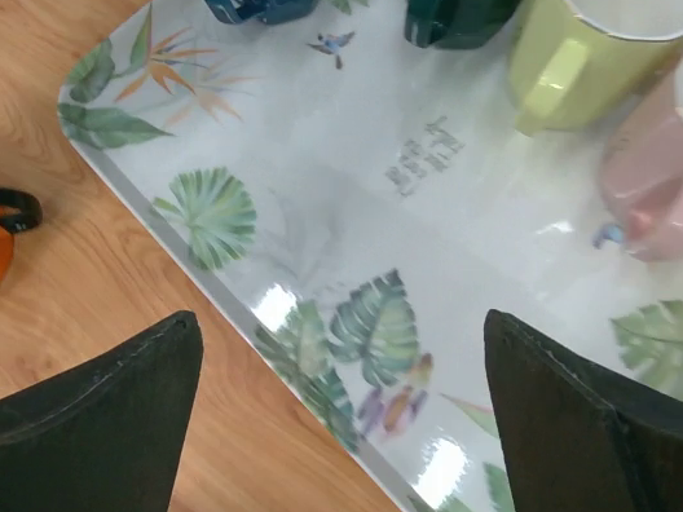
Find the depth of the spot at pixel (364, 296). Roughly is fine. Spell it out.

three hundred forty-four millimetres

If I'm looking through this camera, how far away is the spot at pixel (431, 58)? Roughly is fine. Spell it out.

three hundred seventy-eight millimetres

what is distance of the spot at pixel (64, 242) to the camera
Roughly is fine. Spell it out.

three hundred sixty-nine millimetres

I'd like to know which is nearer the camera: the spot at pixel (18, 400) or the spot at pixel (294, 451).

the spot at pixel (18, 400)

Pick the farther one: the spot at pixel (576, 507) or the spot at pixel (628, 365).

the spot at pixel (628, 365)

